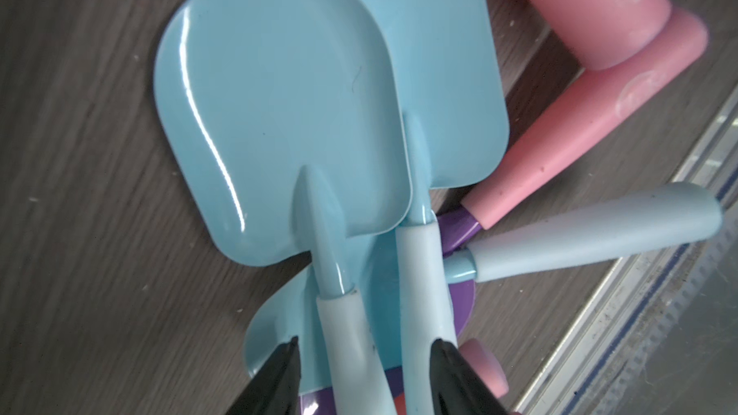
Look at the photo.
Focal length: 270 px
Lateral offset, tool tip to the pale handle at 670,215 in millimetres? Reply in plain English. Estimate: 128 millimetres right.
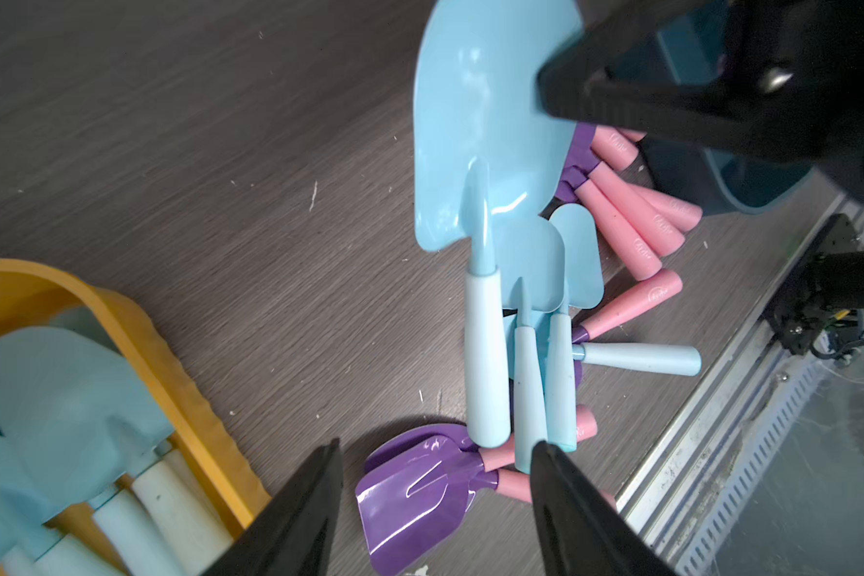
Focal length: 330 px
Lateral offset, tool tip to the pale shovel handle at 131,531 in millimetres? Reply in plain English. Estimate: 175 millimetres left.
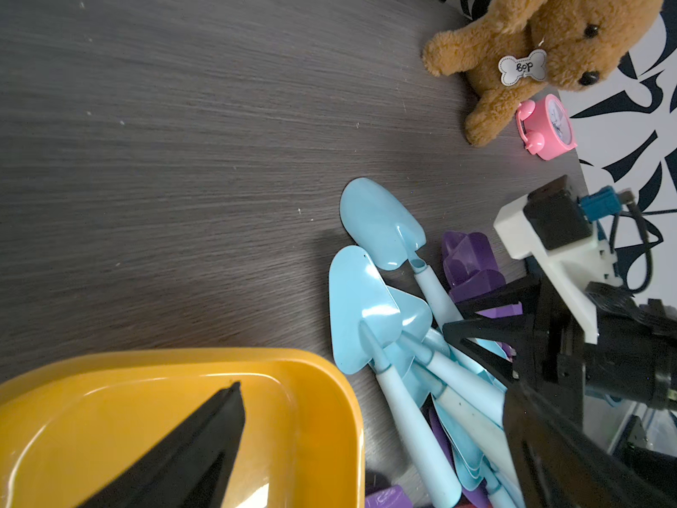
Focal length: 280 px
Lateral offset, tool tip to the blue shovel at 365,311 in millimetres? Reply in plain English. Estimate: 2 millimetres left.
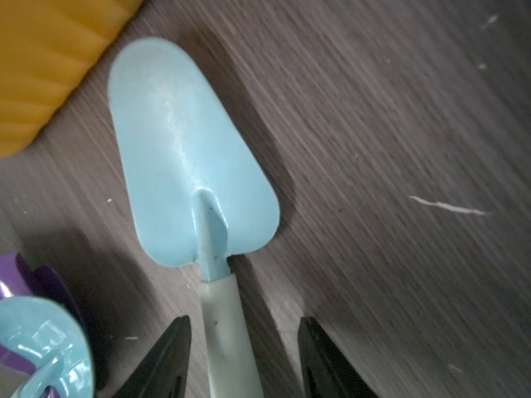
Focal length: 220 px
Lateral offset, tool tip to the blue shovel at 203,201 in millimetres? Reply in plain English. Estimate: 20 millimetres left.
